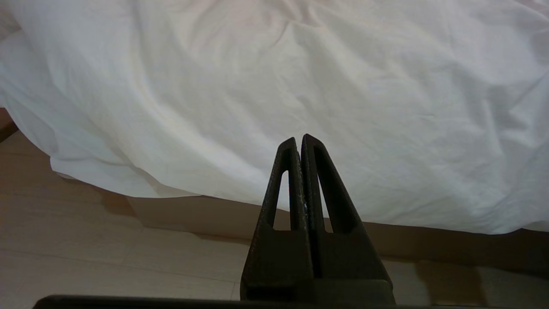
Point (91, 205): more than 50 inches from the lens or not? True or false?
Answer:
False.
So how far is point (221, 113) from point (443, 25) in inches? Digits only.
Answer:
13.1
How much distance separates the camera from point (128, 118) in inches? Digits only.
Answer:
14.4
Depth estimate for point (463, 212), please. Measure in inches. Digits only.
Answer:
15.2
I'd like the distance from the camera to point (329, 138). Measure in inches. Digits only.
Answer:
14.9
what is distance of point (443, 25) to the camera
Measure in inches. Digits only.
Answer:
15.2
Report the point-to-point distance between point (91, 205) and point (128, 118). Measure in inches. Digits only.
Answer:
28.3
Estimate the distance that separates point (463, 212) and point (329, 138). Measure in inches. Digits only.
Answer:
8.5
